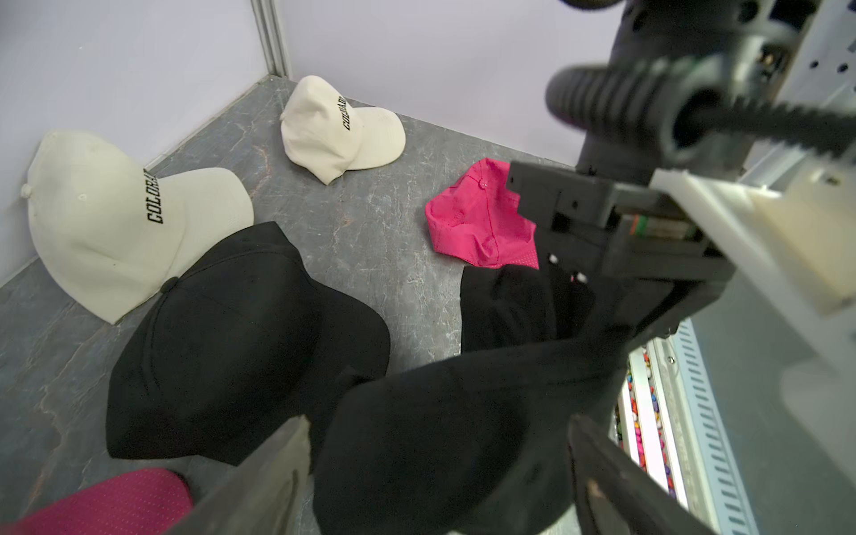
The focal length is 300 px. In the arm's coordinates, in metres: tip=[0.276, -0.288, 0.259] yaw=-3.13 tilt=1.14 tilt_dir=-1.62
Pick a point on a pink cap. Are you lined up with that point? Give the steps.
Pink cap: at (477, 225)
Where the gripper would land, going straight down: (398, 488)
Offset right in the picture: about 0.103 m
Offset up in the picture: about 0.316 m
Picture right, in the arm's axes = (cos(yaw), sin(yaw)) = (cos(-3.13), sin(-3.13)) = (-1.000, -0.012)
Picture up, in the arm's axes = (-sin(yaw), cos(yaw)) = (0.012, -1.000)
Move = offset right * picture right + offset up * picture up = 0.103 * (-1.000, -0.012) + 0.316 * (0.012, -1.000) = (-0.099, -0.317) m
Target = tip + move = (0.276, -0.288) + (-0.099, -0.317) = (0.177, -0.605) m
Distance to move = sqrt((-0.099)^2 + (-0.317)^2) = 0.332 m
Lined up (within 0.02 m)? 0.332 >= 0.02, so no
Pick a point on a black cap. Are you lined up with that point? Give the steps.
Black cap: at (251, 346)
Where the gripper would land, going straight down: (398, 488)
Offset right in the picture: about -0.128 m
Offset up in the picture: about 0.082 m
Picture right, in the arm's axes = (cos(yaw), sin(yaw)) = (cos(-3.13), sin(-3.13)) = (-1.000, -0.012)
Picture up, in the arm's axes = (-sin(yaw), cos(yaw)) = (0.012, -1.000)
Move = offset right * picture right + offset up * picture up = -0.128 * (-1.000, -0.012) + 0.082 * (0.012, -1.000) = (0.129, -0.080) m
Target = tip + move = (0.276, -0.288) + (0.129, -0.080) = (0.405, -0.368) m
Distance to move = sqrt(0.129^2 + (-0.080)^2) = 0.152 m
Lined up (within 0.02 m)? 0.152 >= 0.02, so no
